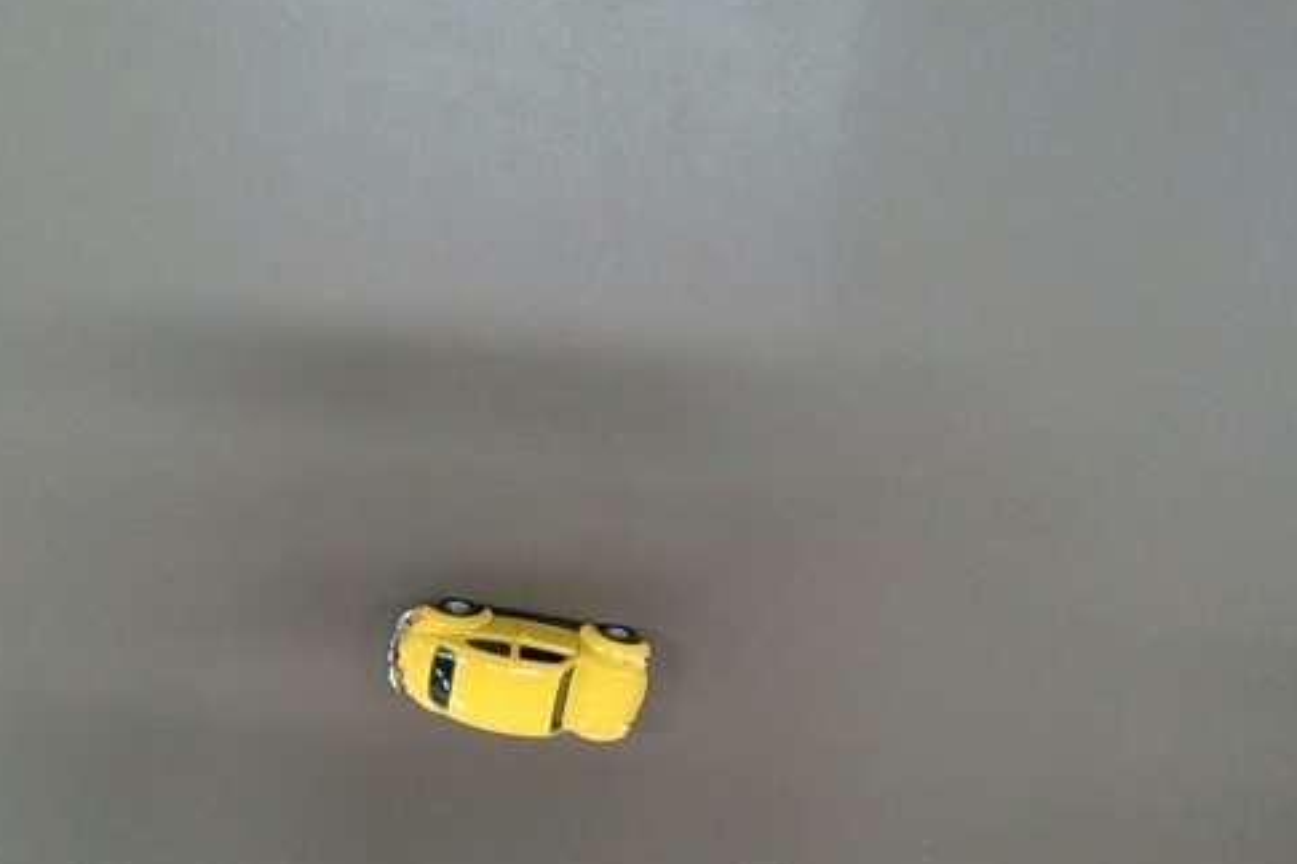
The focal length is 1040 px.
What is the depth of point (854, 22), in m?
0.375
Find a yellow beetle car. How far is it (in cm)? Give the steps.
Location: (514, 672)
Opposite edges: (388, 651), (644, 692)
Span in pixels = √((644 - 388)² + (692 - 651)²) = 259 px
True span ≈ 10.9 cm
Distance from the camera = focal length · true span / span in pixels = 1040 · 10.9 / 259 = 43.8 cm
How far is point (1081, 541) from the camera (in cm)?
43.2
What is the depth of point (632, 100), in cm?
38.4
